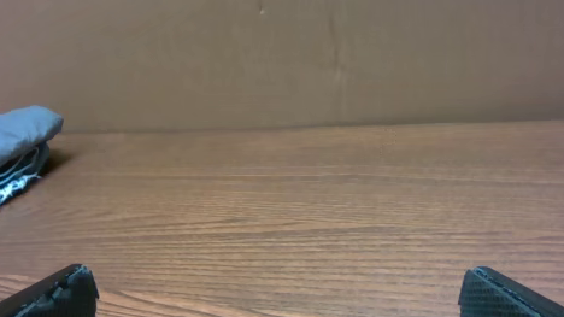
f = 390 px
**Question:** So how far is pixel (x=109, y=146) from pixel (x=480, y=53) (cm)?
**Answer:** 63.4 centimetres.

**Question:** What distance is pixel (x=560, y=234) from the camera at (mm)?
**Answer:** 354 millimetres.

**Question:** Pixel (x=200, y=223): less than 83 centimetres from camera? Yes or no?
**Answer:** Yes.

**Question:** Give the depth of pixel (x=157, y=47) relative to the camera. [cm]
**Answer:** 64.6 centimetres.

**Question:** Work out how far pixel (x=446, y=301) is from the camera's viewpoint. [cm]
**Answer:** 31.0 centimetres.

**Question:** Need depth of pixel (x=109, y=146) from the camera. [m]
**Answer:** 0.721 metres.

